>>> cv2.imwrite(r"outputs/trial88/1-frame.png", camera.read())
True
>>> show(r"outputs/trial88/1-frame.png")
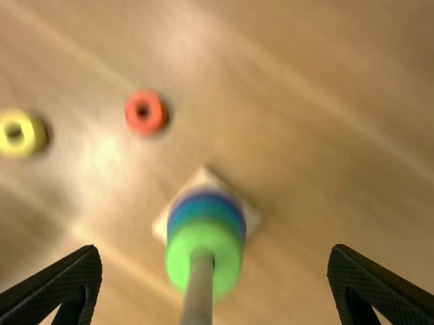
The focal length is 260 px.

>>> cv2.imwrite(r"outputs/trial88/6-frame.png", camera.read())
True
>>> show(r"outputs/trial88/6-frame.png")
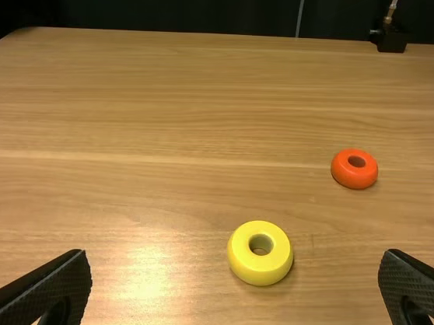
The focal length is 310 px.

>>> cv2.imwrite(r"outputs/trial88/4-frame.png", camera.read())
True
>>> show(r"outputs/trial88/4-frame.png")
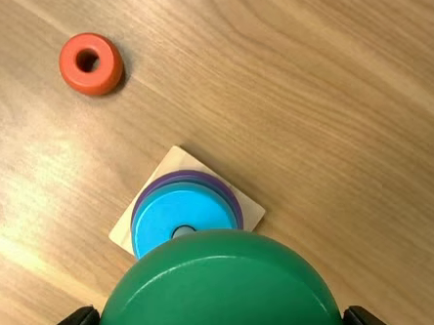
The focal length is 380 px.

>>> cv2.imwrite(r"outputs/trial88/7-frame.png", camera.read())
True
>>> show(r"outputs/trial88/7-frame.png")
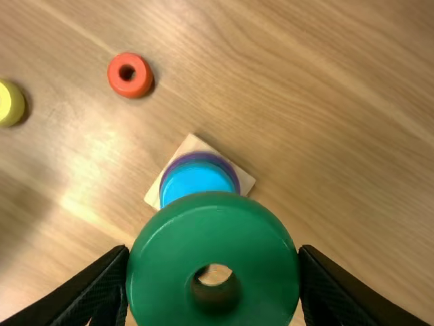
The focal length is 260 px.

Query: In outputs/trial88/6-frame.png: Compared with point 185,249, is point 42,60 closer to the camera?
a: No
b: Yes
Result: a: No
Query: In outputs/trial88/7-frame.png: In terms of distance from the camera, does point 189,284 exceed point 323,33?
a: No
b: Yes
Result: a: No
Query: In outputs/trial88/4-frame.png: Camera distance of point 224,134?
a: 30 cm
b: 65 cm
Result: a: 30 cm
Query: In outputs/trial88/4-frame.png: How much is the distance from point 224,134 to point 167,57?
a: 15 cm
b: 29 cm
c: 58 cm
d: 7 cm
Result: d: 7 cm
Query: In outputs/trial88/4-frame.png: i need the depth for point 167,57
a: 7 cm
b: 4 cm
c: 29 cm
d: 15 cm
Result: c: 29 cm
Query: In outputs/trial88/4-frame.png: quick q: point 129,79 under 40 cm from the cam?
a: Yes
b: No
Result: a: Yes
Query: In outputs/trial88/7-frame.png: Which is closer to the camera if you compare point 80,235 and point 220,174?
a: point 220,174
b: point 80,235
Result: a: point 220,174
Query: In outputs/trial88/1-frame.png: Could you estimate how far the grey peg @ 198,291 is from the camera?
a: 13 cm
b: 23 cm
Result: a: 13 cm
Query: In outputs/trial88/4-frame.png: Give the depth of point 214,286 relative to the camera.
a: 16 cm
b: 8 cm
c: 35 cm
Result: b: 8 cm
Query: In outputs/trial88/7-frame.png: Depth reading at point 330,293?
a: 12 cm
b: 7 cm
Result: b: 7 cm
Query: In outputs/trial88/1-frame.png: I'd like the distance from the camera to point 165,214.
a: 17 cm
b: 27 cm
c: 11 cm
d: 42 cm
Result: b: 27 cm
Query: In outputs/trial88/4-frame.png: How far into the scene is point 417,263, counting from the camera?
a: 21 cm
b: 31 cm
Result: b: 31 cm
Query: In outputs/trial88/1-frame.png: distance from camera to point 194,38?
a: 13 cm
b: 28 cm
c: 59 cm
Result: b: 28 cm
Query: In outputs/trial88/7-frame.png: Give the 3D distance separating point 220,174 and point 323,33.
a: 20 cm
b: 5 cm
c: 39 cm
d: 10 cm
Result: a: 20 cm
